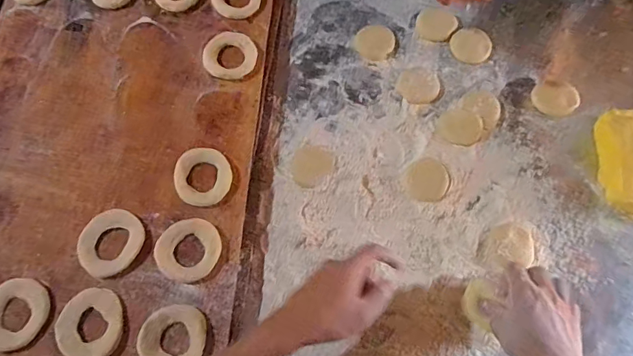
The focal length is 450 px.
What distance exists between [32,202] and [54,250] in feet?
0.259

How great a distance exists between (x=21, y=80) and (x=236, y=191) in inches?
14.65

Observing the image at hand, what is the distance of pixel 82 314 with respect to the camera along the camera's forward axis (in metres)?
0.538

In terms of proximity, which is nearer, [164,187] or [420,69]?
[164,187]

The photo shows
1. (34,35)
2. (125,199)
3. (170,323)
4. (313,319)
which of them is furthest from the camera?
(34,35)

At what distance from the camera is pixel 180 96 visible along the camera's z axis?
63.8cm

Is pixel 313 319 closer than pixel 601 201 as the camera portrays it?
Yes

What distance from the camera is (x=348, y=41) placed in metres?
0.709

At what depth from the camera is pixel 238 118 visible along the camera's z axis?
0.622 metres

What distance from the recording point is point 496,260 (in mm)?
584

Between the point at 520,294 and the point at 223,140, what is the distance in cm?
40.6

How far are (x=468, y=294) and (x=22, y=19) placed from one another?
76.6 cm

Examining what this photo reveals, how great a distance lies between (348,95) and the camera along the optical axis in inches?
26.82

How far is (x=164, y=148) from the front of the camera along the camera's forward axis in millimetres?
615

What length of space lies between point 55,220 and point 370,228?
41.6cm

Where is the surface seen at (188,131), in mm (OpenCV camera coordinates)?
(-180, -65, 622)

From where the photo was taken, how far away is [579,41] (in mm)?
698

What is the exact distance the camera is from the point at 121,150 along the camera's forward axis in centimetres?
61.4

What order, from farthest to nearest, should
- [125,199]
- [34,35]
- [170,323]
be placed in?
1. [34,35]
2. [125,199]
3. [170,323]

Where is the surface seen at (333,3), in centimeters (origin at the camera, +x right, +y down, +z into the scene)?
(2.8, -28.6, 72.7)

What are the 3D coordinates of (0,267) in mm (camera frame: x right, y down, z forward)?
(-398, 112, 557)

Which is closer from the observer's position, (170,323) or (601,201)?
(170,323)

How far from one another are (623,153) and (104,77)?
0.723 meters
